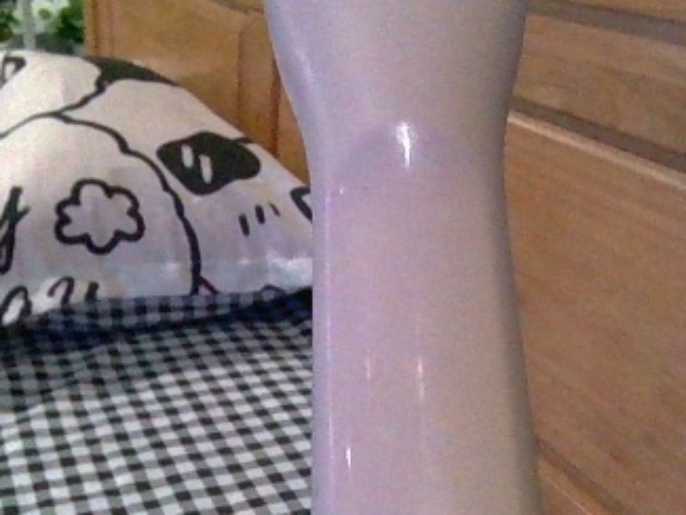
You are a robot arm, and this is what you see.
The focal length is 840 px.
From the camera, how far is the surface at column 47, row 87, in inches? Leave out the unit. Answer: 31.2
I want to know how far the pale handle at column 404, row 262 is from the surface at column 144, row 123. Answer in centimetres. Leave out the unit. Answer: 70.2
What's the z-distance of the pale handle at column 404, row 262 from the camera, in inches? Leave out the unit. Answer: 3.5
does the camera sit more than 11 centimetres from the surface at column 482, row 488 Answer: Nope.
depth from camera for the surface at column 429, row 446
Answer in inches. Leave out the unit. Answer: 3.0
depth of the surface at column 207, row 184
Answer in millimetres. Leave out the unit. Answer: 728
